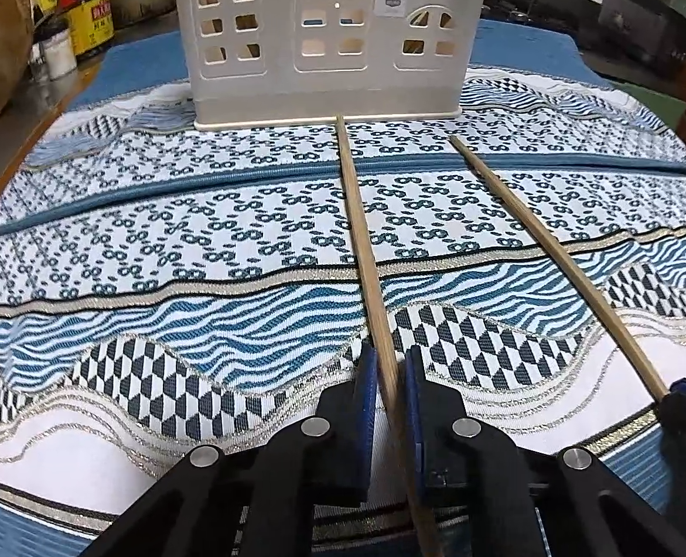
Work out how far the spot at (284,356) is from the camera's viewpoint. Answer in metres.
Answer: The depth is 0.131 m.
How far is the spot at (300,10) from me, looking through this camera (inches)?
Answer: It's about 6.3 in away.
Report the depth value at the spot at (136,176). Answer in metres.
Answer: 0.188 m.
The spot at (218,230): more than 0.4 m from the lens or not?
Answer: Nope.
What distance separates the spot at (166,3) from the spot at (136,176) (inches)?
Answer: That's roughly 30.3 in.
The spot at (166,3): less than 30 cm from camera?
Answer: Nope.
